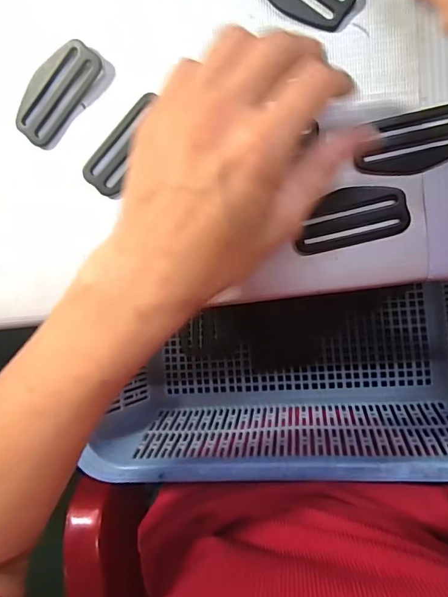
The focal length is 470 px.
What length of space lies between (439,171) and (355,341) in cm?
22.9

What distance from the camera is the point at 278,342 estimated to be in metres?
0.446

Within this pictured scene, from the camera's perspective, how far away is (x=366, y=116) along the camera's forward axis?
0.227m

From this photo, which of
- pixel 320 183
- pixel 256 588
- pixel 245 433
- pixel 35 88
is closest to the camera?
pixel 320 183

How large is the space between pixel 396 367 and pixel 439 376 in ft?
0.117

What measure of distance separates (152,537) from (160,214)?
0.983ft

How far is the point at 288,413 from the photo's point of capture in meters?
0.425

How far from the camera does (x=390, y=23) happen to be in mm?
220

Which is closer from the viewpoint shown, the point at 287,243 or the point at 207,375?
the point at 287,243

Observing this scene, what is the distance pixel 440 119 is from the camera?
22.6 cm

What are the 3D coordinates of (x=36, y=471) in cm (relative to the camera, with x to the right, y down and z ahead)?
(-8.7, 7.9, 22.5)

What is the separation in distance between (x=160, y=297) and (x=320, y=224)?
0.105 meters

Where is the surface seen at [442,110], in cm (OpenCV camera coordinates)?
(10.9, -9.4, 22.4)

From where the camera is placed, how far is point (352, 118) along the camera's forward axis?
227 mm

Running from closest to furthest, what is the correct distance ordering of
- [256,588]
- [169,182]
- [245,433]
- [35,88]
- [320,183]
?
[169,182], [320,183], [256,588], [35,88], [245,433]

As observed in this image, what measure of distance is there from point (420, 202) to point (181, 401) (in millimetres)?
304

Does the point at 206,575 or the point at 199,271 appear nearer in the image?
the point at 199,271

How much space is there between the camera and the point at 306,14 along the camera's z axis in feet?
0.729

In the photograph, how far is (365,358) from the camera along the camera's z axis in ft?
1.425

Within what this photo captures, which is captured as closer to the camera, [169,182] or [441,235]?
[169,182]

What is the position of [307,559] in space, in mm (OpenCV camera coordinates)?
(41, 128, 241)

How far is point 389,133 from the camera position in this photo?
0.230 metres

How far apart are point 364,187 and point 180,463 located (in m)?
0.252
